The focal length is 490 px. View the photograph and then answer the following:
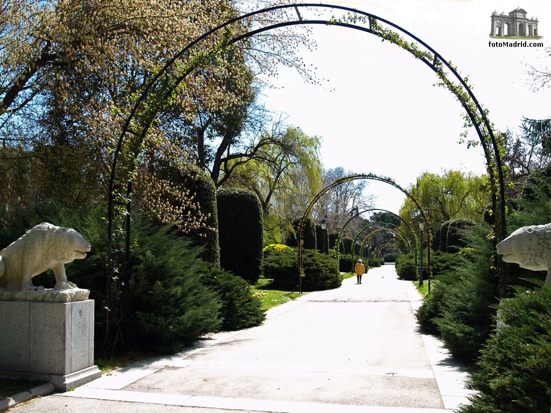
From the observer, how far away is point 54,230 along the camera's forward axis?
587 cm

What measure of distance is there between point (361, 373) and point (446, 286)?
3.19 m

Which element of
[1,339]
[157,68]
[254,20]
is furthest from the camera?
[254,20]

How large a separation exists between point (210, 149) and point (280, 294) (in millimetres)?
9386

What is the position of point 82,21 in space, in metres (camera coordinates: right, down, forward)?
(-3.88, -3.71, 9.82)

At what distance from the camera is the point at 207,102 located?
12.0 meters

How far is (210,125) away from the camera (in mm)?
23094

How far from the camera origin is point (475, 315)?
726 cm

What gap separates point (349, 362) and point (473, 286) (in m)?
2.23

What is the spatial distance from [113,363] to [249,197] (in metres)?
12.0

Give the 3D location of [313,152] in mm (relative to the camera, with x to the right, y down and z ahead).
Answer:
(2252, -3166, 28609)

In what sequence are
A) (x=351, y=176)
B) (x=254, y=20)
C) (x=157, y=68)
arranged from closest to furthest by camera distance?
(x=157, y=68) → (x=254, y=20) → (x=351, y=176)

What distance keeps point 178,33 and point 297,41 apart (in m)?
3.15

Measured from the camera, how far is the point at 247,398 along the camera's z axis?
5.37 metres

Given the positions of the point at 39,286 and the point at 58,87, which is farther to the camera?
the point at 58,87

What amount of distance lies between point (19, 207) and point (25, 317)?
9.46 feet

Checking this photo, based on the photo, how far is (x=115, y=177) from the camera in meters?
8.36

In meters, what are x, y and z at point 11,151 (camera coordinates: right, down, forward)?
(-5.78, -1.21, 10.68)

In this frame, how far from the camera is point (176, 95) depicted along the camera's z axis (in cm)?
917

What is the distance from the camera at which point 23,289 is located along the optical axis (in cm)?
582

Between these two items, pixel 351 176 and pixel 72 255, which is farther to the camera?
pixel 351 176

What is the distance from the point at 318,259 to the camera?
74.2 feet
